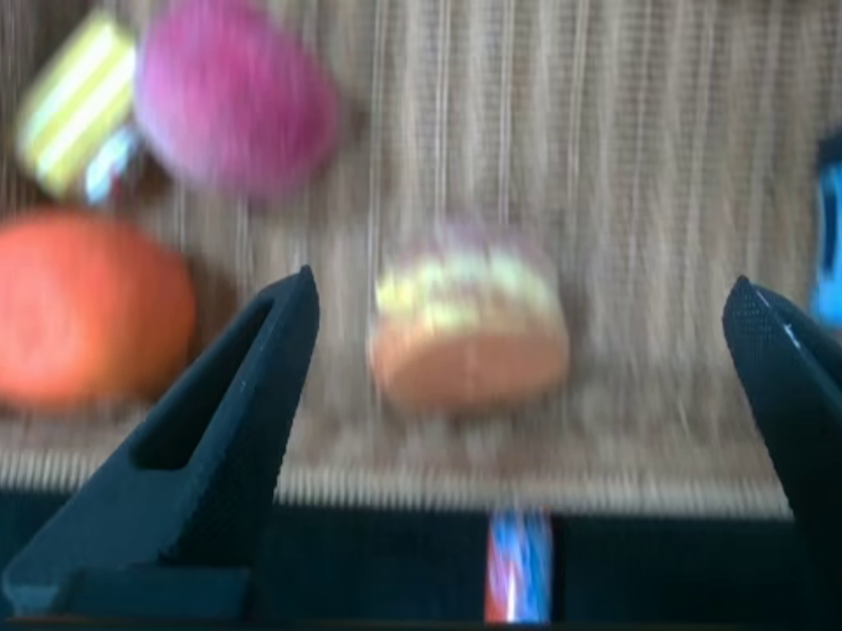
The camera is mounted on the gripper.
**How far back from the lens is the tuber?**
0.190 m.

**How wide must the gripper open to fit around the tuber?**
0.068 m.

